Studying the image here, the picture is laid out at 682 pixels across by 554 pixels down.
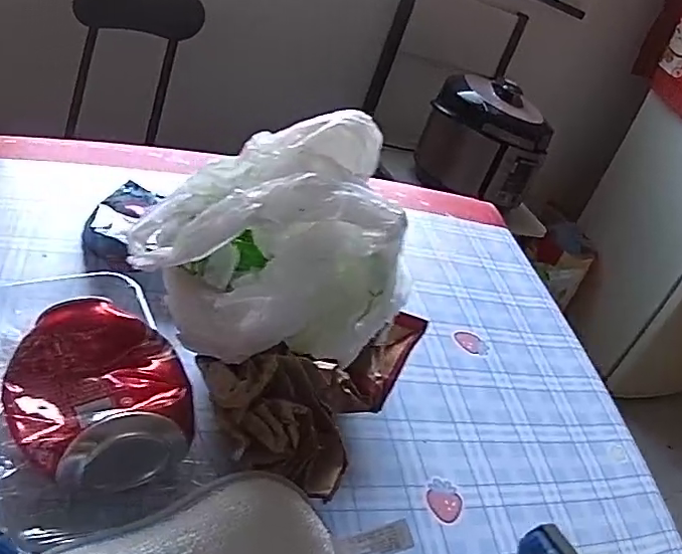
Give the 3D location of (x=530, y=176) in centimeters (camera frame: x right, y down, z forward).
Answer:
(42.4, -23.1, 133.4)

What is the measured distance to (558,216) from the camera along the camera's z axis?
75.61 inches

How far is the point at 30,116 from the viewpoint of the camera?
1225 mm

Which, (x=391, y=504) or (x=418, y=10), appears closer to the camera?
(x=391, y=504)

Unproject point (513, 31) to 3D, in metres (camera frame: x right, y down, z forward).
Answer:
(0.468, -0.663, 1.529)

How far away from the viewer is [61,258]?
1.349 ft

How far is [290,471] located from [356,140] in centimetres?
16.6

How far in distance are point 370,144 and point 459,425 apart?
207 mm

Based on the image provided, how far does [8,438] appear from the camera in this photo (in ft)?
0.872

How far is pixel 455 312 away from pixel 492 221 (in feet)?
0.643

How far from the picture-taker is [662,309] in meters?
1.580

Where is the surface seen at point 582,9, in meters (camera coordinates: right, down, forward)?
(0.692, -0.769, 1.549)

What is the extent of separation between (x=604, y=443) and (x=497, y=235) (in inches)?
10.54

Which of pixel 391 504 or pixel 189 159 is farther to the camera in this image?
pixel 189 159

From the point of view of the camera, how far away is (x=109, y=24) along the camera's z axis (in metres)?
1.024

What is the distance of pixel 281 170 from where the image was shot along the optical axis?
0.282 meters

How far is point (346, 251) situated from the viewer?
27.8cm

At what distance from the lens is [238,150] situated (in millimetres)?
1514

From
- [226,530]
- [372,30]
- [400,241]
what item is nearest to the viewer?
[226,530]

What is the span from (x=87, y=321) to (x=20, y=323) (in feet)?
0.247

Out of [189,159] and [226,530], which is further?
[189,159]

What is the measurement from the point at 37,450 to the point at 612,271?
5.878ft

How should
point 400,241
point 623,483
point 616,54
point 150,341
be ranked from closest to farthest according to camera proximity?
point 400,241 → point 150,341 → point 623,483 → point 616,54
